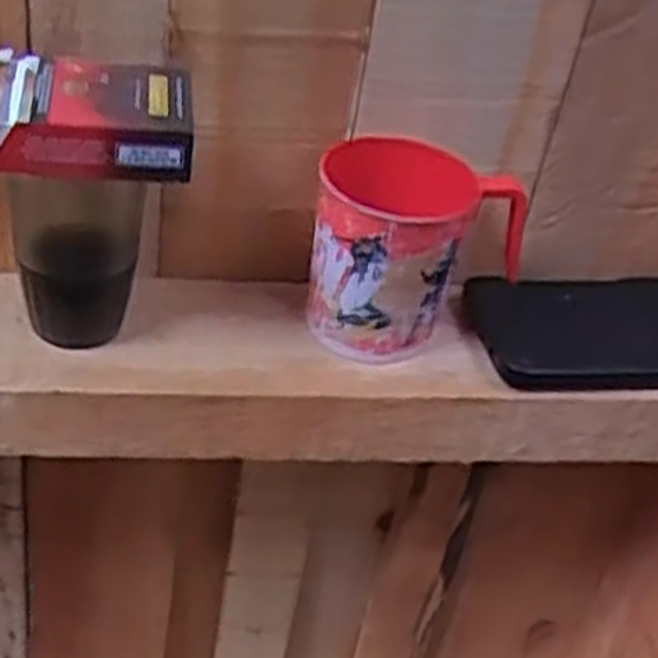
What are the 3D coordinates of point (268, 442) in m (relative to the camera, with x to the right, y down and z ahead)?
(-0.029, 0.054, 0.509)

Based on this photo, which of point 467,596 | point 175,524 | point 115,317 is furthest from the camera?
point 467,596

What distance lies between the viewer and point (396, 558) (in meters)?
0.69

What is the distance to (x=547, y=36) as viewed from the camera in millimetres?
512

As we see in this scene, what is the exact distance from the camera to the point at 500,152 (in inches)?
21.25

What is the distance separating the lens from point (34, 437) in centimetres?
48.0

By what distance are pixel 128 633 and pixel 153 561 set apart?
0.244 ft

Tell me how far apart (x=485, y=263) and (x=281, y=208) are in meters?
0.11

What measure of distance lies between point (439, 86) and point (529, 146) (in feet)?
0.19

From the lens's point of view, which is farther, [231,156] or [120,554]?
[120,554]

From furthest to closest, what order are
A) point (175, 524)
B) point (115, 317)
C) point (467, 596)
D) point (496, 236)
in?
point (467, 596)
point (175, 524)
point (496, 236)
point (115, 317)

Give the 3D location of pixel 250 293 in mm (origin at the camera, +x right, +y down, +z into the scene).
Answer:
(-40, -17, 547)

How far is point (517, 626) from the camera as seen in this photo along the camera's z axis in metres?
0.78

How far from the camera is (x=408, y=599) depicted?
703 millimetres

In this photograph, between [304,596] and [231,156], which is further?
[304,596]

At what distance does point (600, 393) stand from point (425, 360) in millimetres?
84

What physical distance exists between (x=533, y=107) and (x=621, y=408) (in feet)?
0.49

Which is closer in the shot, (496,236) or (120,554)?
(496,236)

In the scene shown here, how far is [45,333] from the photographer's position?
19.41 inches

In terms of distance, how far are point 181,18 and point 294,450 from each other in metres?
0.20

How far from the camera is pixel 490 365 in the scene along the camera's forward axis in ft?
1.71

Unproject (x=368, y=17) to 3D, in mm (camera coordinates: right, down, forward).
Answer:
(16, -133, 488)

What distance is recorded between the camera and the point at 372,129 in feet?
1.71
